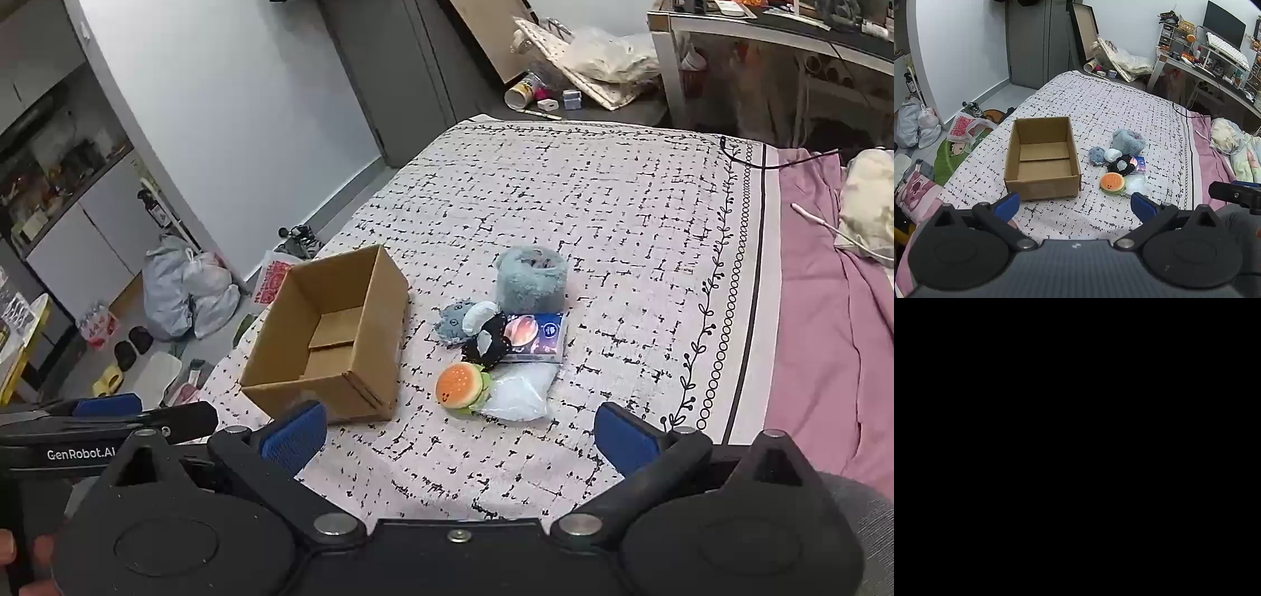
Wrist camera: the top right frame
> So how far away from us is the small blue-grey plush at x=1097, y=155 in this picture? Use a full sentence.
The small blue-grey plush at x=1097, y=155 has a depth from the camera of 0.462 metres.
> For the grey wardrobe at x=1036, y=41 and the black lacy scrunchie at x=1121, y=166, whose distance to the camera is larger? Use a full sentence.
Of the grey wardrobe at x=1036, y=41 and the black lacy scrunchie at x=1121, y=166, the camera is farther from the grey wardrobe.
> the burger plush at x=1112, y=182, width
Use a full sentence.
The span of the burger plush at x=1112, y=182 from edge to edge is 0.060 metres.
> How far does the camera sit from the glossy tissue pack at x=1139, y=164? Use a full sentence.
Measured from the camera, the glossy tissue pack at x=1139, y=164 is 0.431 metres away.
